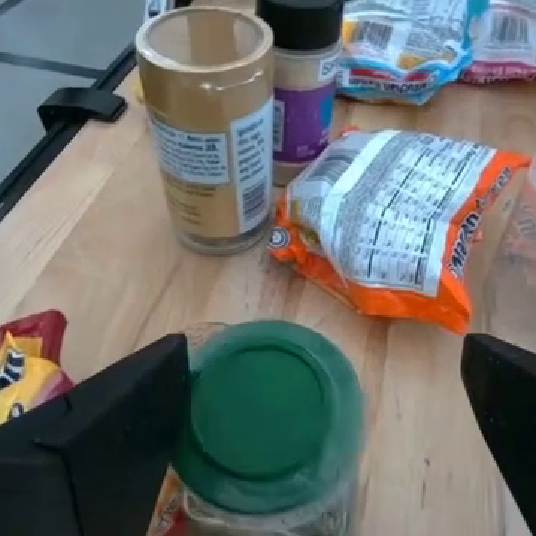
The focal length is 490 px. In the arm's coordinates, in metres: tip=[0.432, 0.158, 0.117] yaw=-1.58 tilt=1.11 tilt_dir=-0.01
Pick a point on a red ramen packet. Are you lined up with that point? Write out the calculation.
Red ramen packet: pixel (14, 378)
Going straight down, the gripper lands at: (324, 353)
Gap right in the picture ≈ -0.108 m
Gap up in the picture ≈ 0.032 m (as if seen from straight overhead; perspective puts the point's pixel below the landing spot)
Picture right, in the arm's axes = (cos(yaw), sin(yaw)) = (cos(-1.58), sin(-1.58)) = (-0.009, -1.000)
Picture up, in the arm's axes = (-sin(yaw), cos(yaw)) = (1.000, -0.009)
Move = gap right × picture right + gap up × picture up = -0.108 × (-0.009, -1.000) + 0.032 × (1.000, -0.009) = (0.033, 0.108) m
New position = tip + move = (0.432, 0.158) + (0.033, 0.108) = (0.465, 0.266) m
Length of the move = √(0.033² + 0.108²) = 0.113 m
Lined up (within 0.02 m)? 0.113 ≥ 0.02, so no
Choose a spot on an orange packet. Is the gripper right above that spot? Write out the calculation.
Orange packet: pixel (379, 212)
Going straight down, the gripper lands at: (324, 353)
Gap right in the picture ≈ 0.039 m
Gap up in the picture ≈ 0.120 m
Picture right, in the arm's axes = (cos(yaw), sin(yaw)) = (cos(-1.58), sin(-1.58)) = (-0.009, -1.000)
Picture up, in the arm's axes = (-sin(yaw), cos(yaw)) = (1.000, -0.009)
Move = gap right × picture right + gap up × picture up = 0.039 × (-0.009, -1.000) + 0.120 × (1.000, -0.009) = (0.120, -0.040) m
New position = tip + move = (0.432, 0.158) + (0.120, -0.040) = (0.552, 0.118) m
Length of the move = √(0.120² + (-0.040)²) = 0.126 m
Lined up (within 0.02 m)? 0.126 ≥ 0.02, so no
